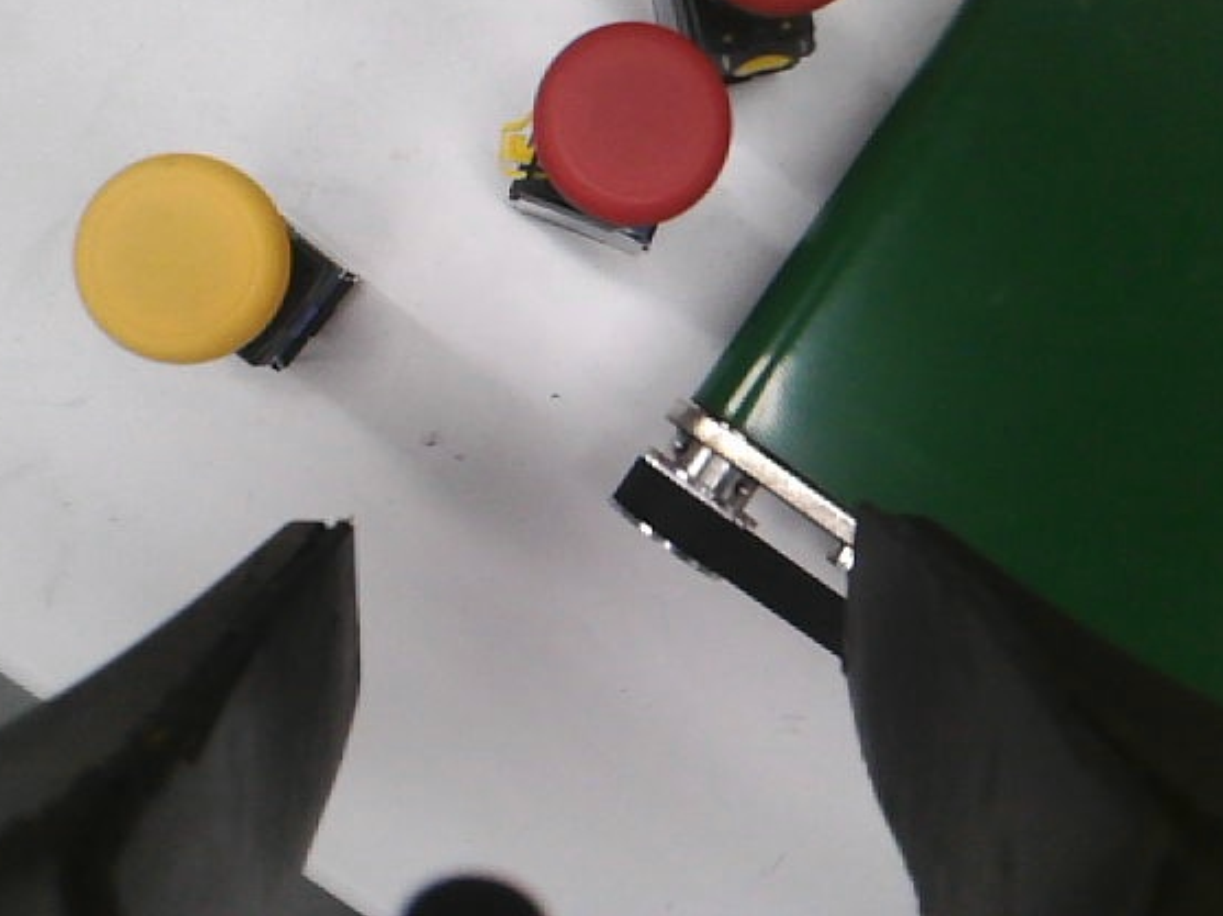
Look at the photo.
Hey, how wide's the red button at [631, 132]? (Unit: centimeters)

3.7 centimeters

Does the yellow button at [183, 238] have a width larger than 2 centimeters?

Yes

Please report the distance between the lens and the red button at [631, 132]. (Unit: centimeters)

20.2 centimeters

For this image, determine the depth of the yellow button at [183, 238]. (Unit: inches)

7.8 inches

